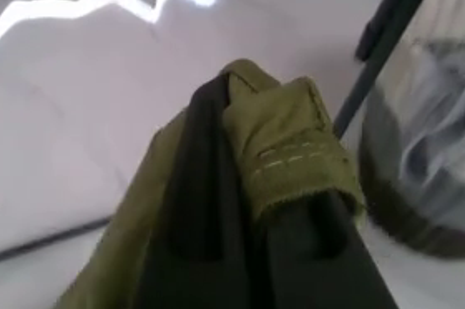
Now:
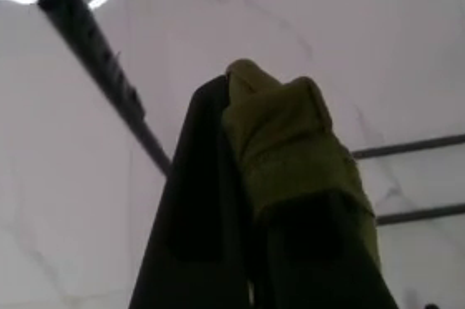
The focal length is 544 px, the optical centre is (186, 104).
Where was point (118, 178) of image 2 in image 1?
out of view
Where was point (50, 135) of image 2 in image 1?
out of view
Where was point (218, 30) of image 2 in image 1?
out of view
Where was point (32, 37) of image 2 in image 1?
out of view
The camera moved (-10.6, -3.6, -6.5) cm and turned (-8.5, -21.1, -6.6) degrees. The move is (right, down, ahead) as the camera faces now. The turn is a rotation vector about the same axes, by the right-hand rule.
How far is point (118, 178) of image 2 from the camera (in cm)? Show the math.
In image 1: out of view, so can't triangulate
Depth by eye: about 124.8 cm
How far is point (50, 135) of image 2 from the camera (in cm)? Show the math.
In image 1: out of view, so can't triangulate
Depth by eye: about 133.7 cm
